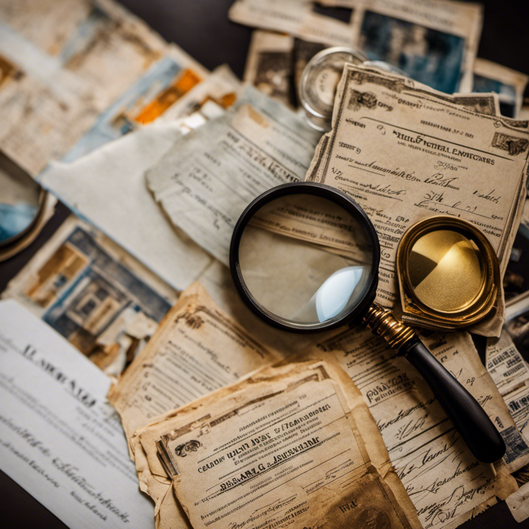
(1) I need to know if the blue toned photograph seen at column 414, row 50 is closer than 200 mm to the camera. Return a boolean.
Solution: False
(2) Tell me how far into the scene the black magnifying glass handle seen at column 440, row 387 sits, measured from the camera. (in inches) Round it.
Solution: 11 in
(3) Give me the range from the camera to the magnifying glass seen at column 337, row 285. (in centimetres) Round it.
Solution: 28 cm
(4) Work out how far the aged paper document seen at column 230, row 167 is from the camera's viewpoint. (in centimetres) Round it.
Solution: 31 cm
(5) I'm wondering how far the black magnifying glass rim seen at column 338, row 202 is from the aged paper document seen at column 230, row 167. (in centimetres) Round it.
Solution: 7 cm
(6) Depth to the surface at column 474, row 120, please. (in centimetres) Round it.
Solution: 30 cm
